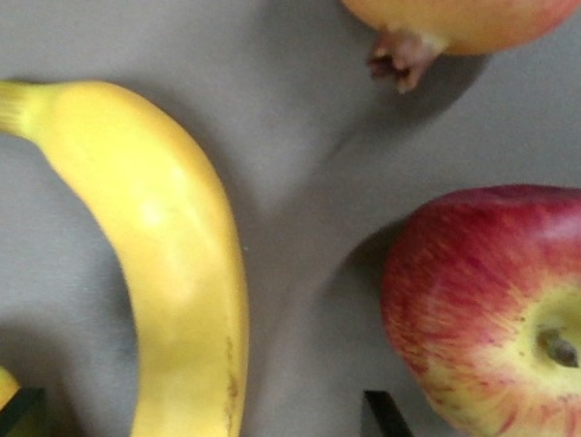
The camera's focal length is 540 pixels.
Input: Depth to the spot at (127, 191), please. Use a full sentence.
Output: Seen from the camera, the spot at (127, 191) lies at a depth of 15.0 cm.
Input: The spot at (103, 135) is how far from the camera? Use a full sentence.
Output: Measured from the camera, the spot at (103, 135) is 15.2 cm away.
Input: Order the spot at (159, 351) and the spot at (553, 162) by distance to the camera: which is closest? Use a full sentence.
Output: Out of the spot at (159, 351) and the spot at (553, 162), closest to the camera is the spot at (159, 351).
Input: Need the closer of the spot at (292, 59) and the spot at (154, 401) to the camera. Use a full sentence.
Output: Between the spot at (292, 59) and the spot at (154, 401), the lens is nearest to the spot at (154, 401).
Input: Calculate the distance from the spot at (553, 162) to the spot at (103, 135). Use a full sentence.
Output: The spot at (553, 162) and the spot at (103, 135) sit about 14.5 cm from each other.
Input: depth of the spot at (305, 322)
Use a full sentence.
Output: Seen from the camera, the spot at (305, 322) lies at a depth of 19.2 cm.
Input: Tell me how far it is between the spot at (159, 351) and the spot at (305, 322). Use a full sentence.
Output: The straight-line distance between the spot at (159, 351) and the spot at (305, 322) is 5.8 cm.
